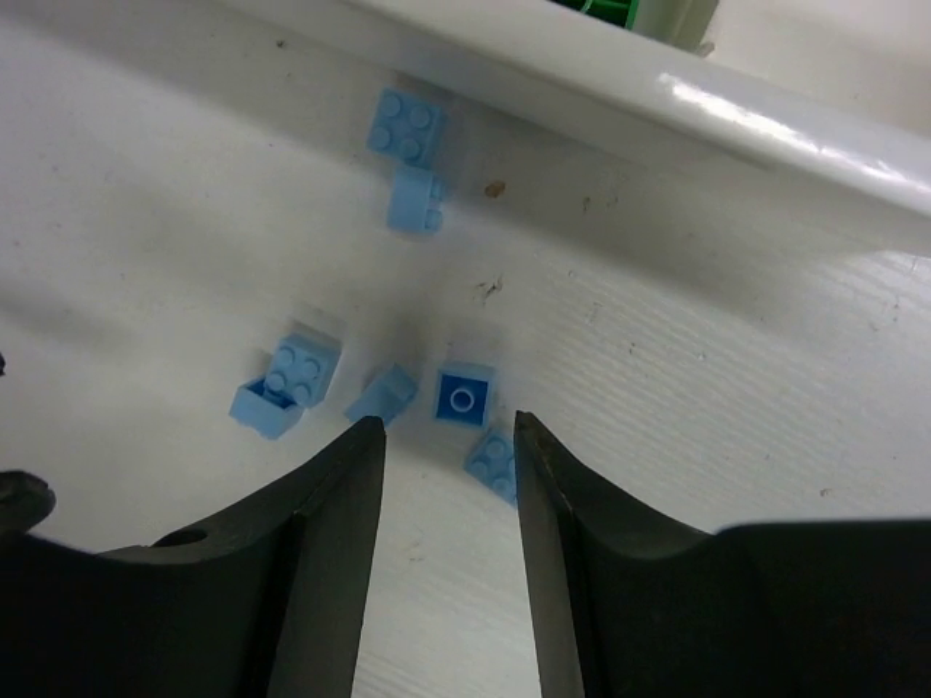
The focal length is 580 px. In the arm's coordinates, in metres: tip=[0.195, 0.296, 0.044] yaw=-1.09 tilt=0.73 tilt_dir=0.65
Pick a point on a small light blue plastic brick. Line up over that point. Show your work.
Small light blue plastic brick: pixel (389, 393)
Where the gripper would land: (455, 416)
Offset right in the image ≈ -0.018 m
Offset up in the image ≈ 0.007 m
Image right, in the arm's axes = (cos(yaw), sin(yaw)) = (cos(-1.09), sin(-1.09)) = (0.462, -0.887)
Image up, in the arm's axes = (-sin(yaw), cos(yaw)) = (0.887, 0.462)
Move = offset right × image right + offset up × image up = -0.018 × (0.462, -0.887) + 0.007 × (0.887, 0.462) = (-0.002, 0.019) m
New position = tip + move = (0.195, 0.296) + (-0.002, 0.019) = (0.193, 0.315) m
Length of the move = √((-0.002)² + 0.019²) = 0.019 m
Lined up already (within 0.02 m)? 0.019 < 0.02, so yes
